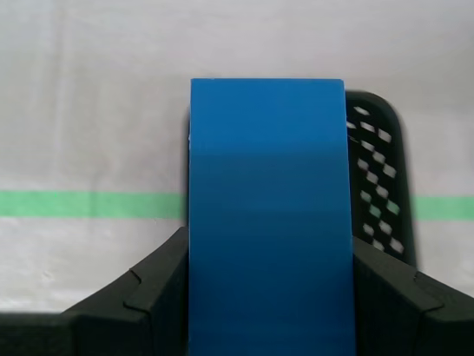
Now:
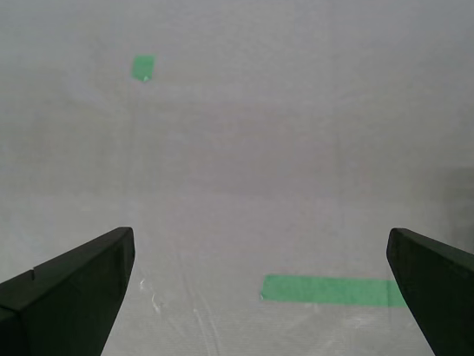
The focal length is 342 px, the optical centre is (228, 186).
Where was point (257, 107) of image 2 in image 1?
out of view
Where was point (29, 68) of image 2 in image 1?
out of view
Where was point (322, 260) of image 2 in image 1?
[27, 173]
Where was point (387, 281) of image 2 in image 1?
[92, 193]
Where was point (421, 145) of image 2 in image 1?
[154, 54]
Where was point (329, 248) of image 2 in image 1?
[37, 161]
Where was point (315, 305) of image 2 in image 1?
[14, 218]
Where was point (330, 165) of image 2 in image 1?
[51, 76]
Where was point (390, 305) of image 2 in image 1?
[93, 216]
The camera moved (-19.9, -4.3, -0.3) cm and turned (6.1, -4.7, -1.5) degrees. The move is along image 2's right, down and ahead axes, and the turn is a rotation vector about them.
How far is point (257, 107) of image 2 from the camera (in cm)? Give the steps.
Match in image 1: out of view, so can't triangulate
Estimated depth ≈ 30.1 cm
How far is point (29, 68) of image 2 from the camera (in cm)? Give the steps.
Match in image 1: out of view, so can't triangulate
Estimated depth ≈ 31.5 cm
